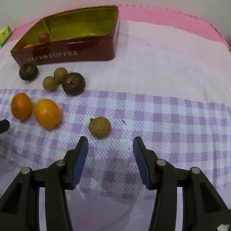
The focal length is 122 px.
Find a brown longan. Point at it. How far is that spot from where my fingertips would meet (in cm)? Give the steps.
Where the fingertips would meet: pixel (110, 141), depth ≈ 12.9 cm
Brown longan: pixel (99, 127), depth ≈ 13.1 cm
Ahead = object depth - fingertip depth = 13.1 - 12.9 = 0.2 cm
Right of the fingertips ≈ -1.2 cm
Down from the fingertips ≈ -1.5 cm
Straight-line distance = √(ahead² + right² + down²) = √(0.2² + (-1.2)² + (-1.5)²) = 1.9 cm
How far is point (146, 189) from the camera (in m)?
0.115
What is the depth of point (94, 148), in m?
0.141
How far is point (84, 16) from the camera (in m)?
0.263
